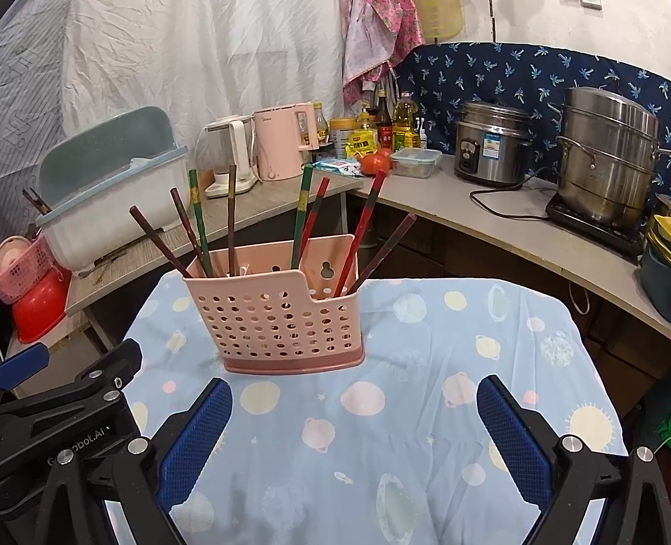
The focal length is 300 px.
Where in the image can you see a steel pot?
(607, 160)

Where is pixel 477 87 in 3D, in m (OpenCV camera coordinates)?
(0.532, -0.740, 0.925)

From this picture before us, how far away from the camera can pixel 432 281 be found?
0.445 m

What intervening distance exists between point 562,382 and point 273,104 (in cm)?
113.2

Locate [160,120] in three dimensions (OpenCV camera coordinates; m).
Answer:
(-0.459, -0.404, 0.624)

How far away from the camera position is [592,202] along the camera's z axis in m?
0.504

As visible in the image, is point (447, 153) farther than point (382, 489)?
Yes

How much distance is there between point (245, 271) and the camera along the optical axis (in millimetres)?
343

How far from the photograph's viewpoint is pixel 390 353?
0.363 meters

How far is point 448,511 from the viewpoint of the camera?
0.624 ft

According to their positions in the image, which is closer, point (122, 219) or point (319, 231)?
point (122, 219)

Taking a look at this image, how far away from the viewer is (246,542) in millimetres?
182

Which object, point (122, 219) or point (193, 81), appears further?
point (193, 81)

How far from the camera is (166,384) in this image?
34.2 cm

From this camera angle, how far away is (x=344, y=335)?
33.8cm

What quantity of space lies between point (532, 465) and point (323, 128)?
115.9 cm

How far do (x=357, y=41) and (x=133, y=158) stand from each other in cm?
95.4

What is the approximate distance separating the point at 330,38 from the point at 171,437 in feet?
4.288

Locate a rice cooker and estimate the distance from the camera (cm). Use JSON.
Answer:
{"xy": [490, 150], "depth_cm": 75.2}
